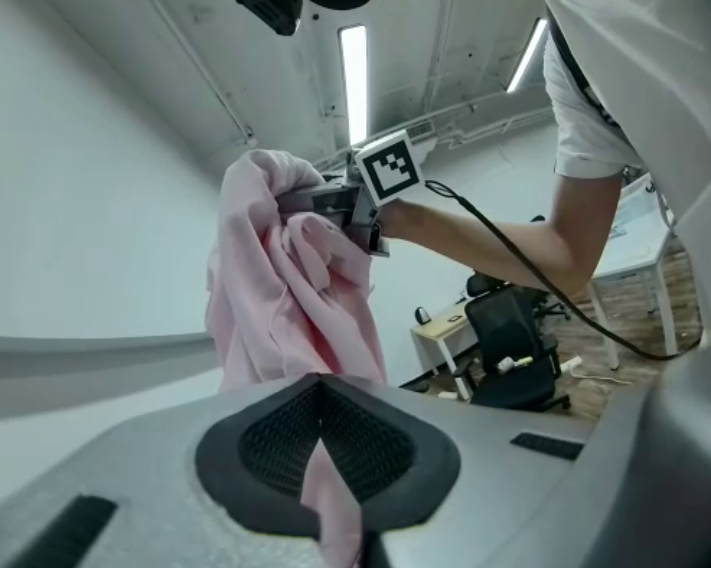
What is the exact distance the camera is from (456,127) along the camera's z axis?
275.9 cm

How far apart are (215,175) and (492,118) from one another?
14.016 ft

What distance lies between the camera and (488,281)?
65.43 inches

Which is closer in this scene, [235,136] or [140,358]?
[140,358]

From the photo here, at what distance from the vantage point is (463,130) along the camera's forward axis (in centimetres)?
286.7

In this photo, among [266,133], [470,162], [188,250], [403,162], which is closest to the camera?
[403,162]

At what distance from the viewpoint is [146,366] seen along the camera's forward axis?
0.55m

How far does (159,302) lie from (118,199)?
17.52 inches

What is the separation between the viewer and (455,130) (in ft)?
8.89

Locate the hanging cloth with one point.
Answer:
(289, 290)

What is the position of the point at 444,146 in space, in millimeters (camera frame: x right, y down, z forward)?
(1569, -2257, 3224)

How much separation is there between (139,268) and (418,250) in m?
3.04

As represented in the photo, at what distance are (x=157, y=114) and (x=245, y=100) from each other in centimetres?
76.7

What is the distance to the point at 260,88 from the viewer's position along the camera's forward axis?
4.425 feet

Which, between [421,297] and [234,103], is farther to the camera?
[421,297]

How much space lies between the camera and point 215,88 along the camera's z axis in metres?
0.94

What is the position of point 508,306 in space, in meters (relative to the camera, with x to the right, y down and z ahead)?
(1.166, 0.179, 1.548)

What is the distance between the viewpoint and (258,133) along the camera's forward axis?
173.9cm
